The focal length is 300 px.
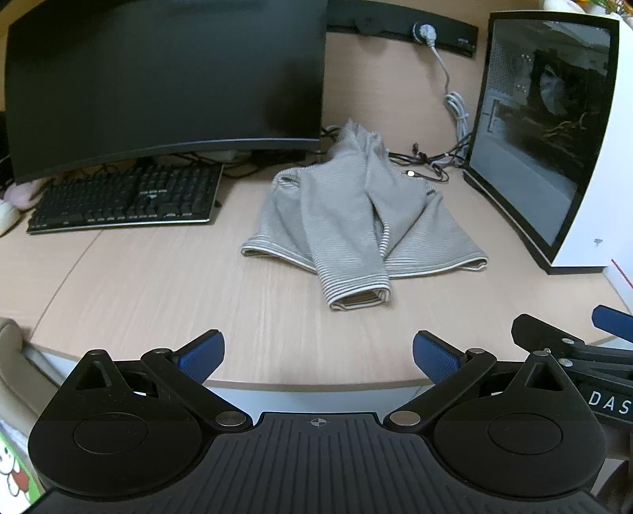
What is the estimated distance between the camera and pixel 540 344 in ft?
0.369

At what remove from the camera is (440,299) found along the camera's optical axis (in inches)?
12.73

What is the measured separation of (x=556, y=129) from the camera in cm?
32.9

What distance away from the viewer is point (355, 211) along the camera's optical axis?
40.9 centimetres

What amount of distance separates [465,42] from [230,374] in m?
0.769

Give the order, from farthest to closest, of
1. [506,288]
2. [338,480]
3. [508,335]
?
1. [506,288]
2. [508,335]
3. [338,480]

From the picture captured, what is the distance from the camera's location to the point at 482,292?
1.103 ft

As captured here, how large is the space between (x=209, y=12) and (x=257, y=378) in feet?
1.626

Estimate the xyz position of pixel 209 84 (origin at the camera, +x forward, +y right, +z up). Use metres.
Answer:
(0.382, -0.169, 0.261)

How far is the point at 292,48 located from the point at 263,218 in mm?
263

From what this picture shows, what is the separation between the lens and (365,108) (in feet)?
2.029

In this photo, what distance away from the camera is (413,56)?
1.768 ft

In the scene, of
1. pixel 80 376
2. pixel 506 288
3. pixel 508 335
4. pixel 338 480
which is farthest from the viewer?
pixel 506 288

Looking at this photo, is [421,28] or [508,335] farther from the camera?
[421,28]

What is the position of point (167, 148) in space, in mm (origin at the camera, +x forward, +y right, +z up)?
(430, -254, 176)

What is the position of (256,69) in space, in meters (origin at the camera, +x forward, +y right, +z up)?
(0.378, -0.093, 0.276)

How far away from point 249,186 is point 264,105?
6.43 inches

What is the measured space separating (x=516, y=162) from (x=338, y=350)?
1.533ft

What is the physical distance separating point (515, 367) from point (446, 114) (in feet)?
2.332

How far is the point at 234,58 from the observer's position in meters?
0.364

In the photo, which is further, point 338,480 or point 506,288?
point 506,288

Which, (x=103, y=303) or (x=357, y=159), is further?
(x=357, y=159)

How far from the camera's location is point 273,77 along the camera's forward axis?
1.271 feet
